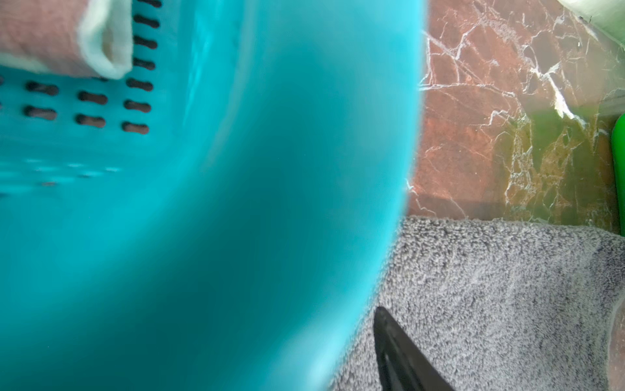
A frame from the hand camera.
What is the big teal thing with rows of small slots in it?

It is a plastic basket.

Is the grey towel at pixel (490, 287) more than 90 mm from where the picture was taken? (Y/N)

Y

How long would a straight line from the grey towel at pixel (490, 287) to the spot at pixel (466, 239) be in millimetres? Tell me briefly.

About 47 mm.

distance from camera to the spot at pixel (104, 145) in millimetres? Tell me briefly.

Looks like 93 mm.

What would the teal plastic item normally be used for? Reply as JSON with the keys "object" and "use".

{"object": "plastic basket", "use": "holding or carrying things such as laundry"}

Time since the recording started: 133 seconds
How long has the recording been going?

133 seconds

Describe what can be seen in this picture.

A large teal plastic container with slotted holes fills the left side, with a piece of brownish-pink fabric with a pale edge inside it. To the right, a grey, fuzzy cloth or mat lies on a shiny reddish-brown surface with white veins. Parts of a green object and a pale object show at the right edge, and a dark gripper tip pokes in at the bottom.

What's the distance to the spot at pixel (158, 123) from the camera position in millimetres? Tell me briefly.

Depth: 100 mm.

